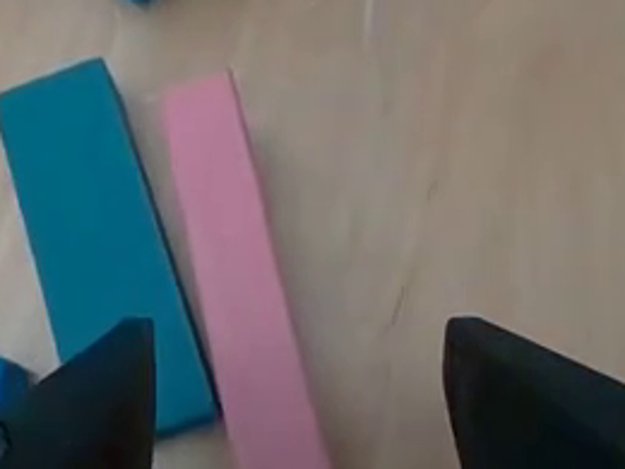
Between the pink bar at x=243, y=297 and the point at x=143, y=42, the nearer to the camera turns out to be the pink bar at x=243, y=297.
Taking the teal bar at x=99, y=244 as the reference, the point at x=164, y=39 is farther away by 2.8 cm.
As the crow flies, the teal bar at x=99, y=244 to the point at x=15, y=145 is 2.7 cm.
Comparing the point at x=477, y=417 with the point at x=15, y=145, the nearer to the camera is the point at x=477, y=417.
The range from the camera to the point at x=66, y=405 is 7.4 cm.
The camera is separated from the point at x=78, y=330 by 13.3 cm.
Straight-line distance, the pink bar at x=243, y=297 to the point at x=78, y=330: 3.2 cm.
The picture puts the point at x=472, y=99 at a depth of 16.3 cm.
